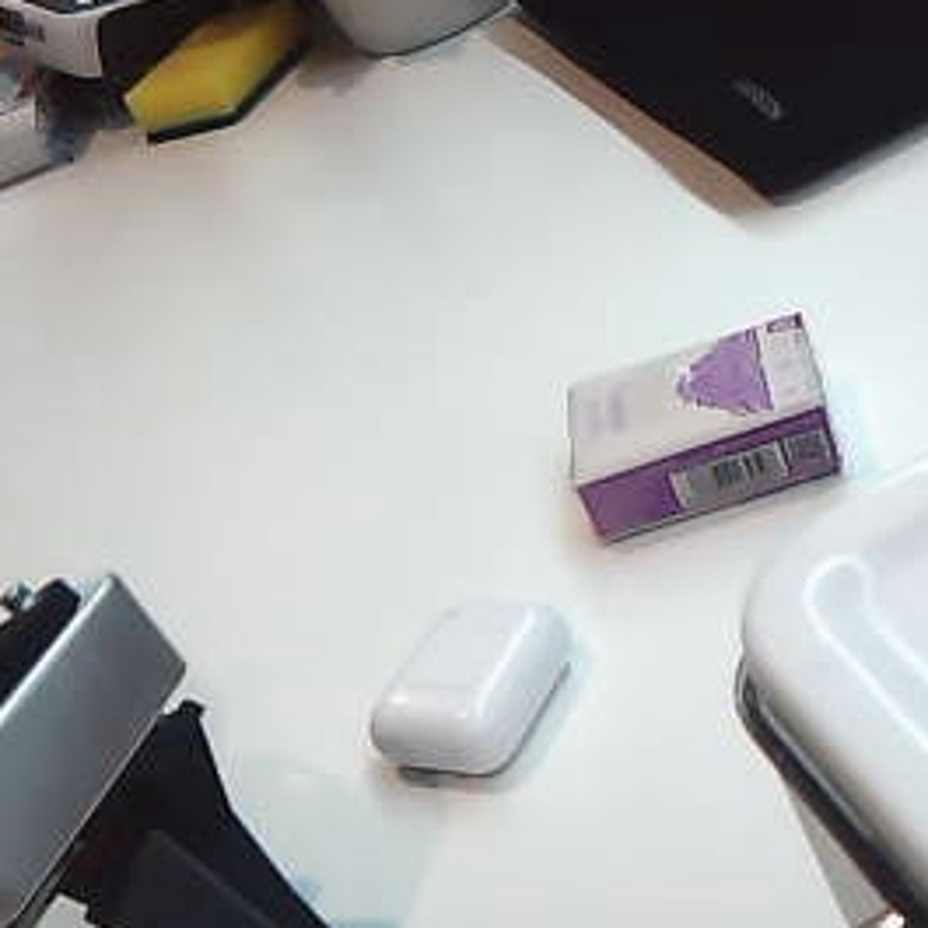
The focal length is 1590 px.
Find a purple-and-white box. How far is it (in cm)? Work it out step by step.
Pixel: (691, 432)
Edge pixels: (573, 468), (820, 391)
Size in the image = sqrt((820 - 573)^2 + (468 - 391)^2) = 259 px
Real size ≈ 7.3 cm
Distance = focal length * real size / size in the image = 1590 * 7.3 / 259 = 44.8 cm
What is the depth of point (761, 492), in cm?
46.1
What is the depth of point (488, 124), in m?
0.77
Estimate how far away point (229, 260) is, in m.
0.77
